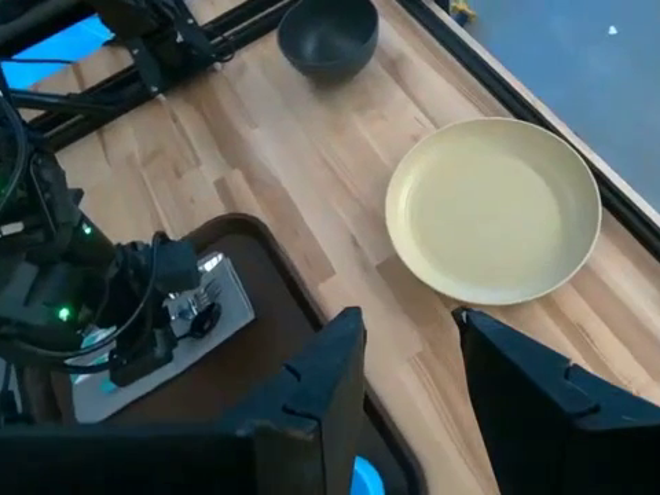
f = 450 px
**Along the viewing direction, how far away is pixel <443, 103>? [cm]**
~63.5 cm.

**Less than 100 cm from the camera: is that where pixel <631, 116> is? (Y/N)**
N.

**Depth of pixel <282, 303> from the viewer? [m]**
~0.565 m.

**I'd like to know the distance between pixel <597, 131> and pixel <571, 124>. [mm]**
~90 mm.

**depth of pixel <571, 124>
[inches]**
~59.0 in.

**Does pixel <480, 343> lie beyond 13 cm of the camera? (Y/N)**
N.

